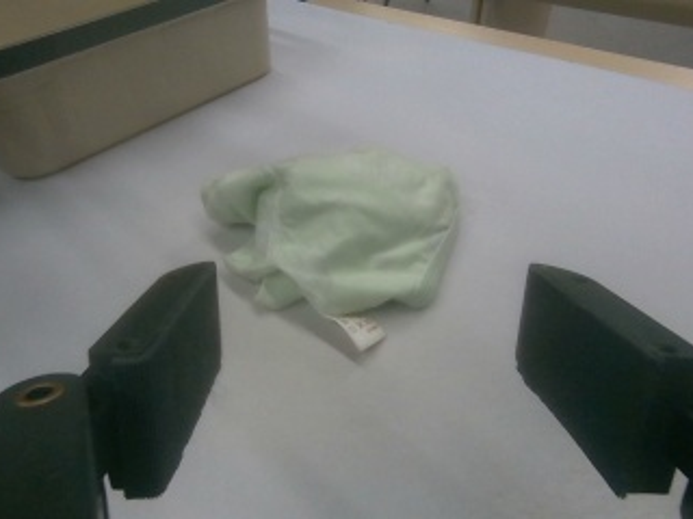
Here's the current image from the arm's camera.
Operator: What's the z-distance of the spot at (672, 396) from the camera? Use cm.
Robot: 6.8
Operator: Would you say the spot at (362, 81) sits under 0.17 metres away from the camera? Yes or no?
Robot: No.
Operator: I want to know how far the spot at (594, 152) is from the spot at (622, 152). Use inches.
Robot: 0.7
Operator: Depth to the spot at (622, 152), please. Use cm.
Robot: 32.7
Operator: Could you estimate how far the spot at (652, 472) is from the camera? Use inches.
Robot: 2.8
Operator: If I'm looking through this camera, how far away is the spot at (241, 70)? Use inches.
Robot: 15.6
